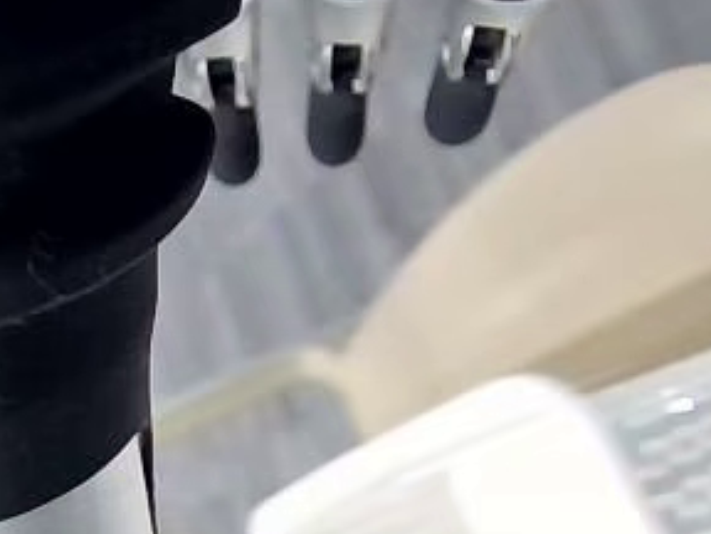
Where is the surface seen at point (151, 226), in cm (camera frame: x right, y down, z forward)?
(-1.7, -0.4, 6.3)

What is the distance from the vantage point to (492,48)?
0.161m

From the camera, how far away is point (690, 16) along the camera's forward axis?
2.235 feet

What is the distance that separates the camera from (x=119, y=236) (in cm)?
6.0

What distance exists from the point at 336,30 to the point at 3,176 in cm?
12.2

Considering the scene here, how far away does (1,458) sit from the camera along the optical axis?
66 mm

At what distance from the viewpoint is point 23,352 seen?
0.062 meters

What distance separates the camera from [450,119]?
0.192 meters

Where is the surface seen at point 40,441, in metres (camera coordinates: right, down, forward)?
(-0.029, 0.016, 0.067)

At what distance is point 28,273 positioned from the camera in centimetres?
5.5

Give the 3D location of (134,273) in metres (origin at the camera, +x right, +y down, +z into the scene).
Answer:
(-0.021, 0.000, 0.068)

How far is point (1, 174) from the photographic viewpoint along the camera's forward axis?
5.3 cm

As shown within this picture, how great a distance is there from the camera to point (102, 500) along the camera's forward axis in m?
0.076
